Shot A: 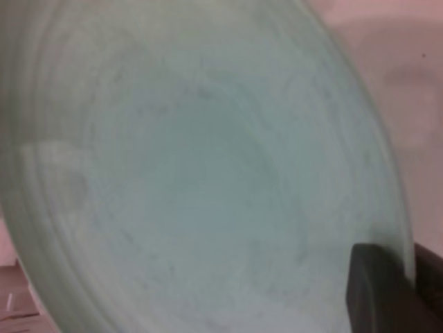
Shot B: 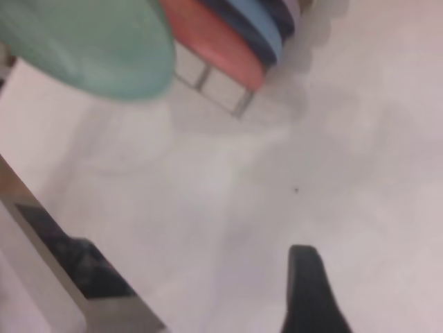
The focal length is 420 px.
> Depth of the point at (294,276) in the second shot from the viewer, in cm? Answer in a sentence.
From the lens, the point at (294,276) in the second shot is about 10.4 cm away.
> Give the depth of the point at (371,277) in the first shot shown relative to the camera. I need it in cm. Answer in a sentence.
In camera coordinates, the point at (371,277) in the first shot shown has a depth of 10.3 cm.
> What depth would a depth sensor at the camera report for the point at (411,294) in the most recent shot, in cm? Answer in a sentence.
Judging by eye, the point at (411,294) in the most recent shot is 40.1 cm from the camera.
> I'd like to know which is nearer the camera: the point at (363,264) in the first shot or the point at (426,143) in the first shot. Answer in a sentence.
When the point at (363,264) in the first shot and the point at (426,143) in the first shot are compared by distance to the camera, the closer is the point at (363,264) in the first shot.
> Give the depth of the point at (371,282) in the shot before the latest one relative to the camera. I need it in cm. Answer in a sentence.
The point at (371,282) in the shot before the latest one has a depth from the camera of 10.0 cm.
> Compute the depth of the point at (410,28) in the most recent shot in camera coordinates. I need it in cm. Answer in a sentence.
The photo places the point at (410,28) in the most recent shot at a depth of 45.1 cm.
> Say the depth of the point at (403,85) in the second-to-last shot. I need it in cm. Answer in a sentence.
The camera is separated from the point at (403,85) in the second-to-last shot by 21.1 cm.
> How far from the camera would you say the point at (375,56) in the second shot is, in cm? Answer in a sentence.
The point at (375,56) in the second shot appears at a camera distance of 46.6 cm.
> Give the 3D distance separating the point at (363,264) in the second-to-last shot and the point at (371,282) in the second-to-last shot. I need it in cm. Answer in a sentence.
Going straight from the point at (363,264) in the second-to-last shot to the point at (371,282) in the second-to-last shot covers 0.9 cm.
